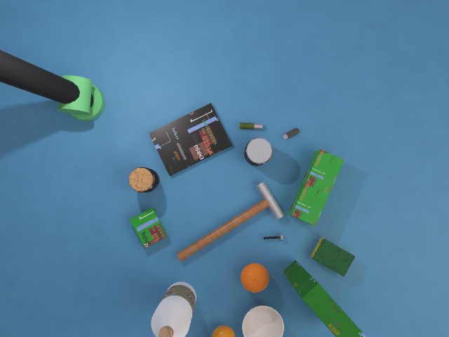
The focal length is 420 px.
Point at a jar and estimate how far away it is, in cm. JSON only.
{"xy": [257, 152], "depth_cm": 112.4}
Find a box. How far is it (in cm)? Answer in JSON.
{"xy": [149, 227], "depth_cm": 118.1}
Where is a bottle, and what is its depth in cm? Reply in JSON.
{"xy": [175, 311], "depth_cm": 95.1}
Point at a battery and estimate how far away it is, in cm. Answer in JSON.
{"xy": [250, 126], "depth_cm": 120.5}
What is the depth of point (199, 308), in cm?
119.8
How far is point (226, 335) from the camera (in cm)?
114.0
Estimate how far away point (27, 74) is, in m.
0.910
